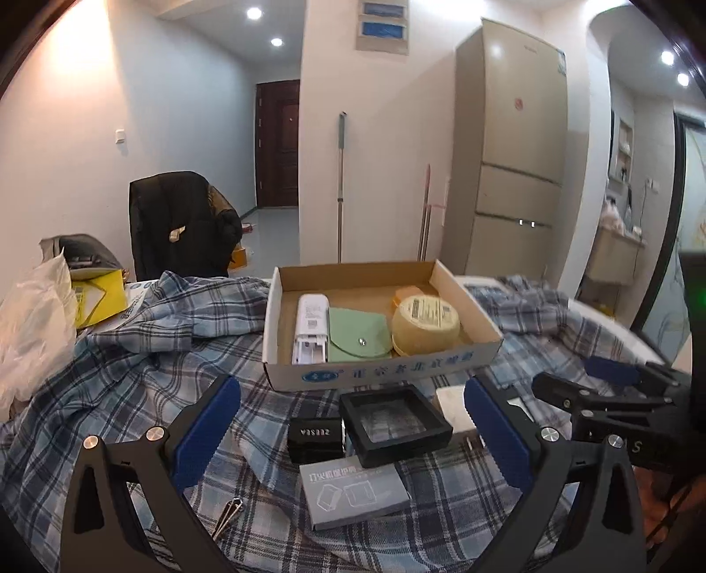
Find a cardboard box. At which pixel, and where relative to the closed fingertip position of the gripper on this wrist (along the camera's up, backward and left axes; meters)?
(459, 291), offset (0.043, -0.207, -0.140)

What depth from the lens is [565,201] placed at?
1.241 meters

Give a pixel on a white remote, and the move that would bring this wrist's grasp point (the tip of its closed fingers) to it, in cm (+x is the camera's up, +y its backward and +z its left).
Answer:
[311, 329], offset (0.1, -16.0, 4.4)

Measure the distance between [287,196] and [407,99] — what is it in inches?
122.45

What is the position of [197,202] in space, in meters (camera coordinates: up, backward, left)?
(0.485, -1.152, 0.790)

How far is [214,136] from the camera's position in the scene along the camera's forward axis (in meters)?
2.396

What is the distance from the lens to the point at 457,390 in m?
0.217

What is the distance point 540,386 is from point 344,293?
284 mm

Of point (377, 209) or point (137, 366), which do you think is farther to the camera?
point (377, 209)

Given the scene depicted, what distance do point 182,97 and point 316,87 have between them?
4.959 ft

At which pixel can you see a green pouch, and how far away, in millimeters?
(360,337), 286 millimeters

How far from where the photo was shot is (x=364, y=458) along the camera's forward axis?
15.4 cm

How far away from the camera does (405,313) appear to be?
271mm

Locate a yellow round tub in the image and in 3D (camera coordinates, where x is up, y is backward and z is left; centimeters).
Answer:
(426, 324), at (-2.6, -25.5, -7.1)

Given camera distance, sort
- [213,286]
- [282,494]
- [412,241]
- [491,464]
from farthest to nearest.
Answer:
1. [412,241]
2. [213,286]
3. [491,464]
4. [282,494]

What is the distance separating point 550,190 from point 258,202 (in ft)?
13.450

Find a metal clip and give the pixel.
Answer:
[227,516]

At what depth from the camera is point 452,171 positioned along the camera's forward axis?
4.750 feet

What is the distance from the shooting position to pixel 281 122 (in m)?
3.430

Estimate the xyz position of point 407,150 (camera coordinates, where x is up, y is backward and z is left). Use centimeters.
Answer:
(88.4, -143.7, -32.9)

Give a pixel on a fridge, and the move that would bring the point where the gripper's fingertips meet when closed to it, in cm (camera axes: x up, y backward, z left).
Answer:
(512, 146), offset (74.7, -83.4, -75.0)

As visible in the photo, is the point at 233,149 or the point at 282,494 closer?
the point at 282,494

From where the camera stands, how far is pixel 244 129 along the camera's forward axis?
3153 mm
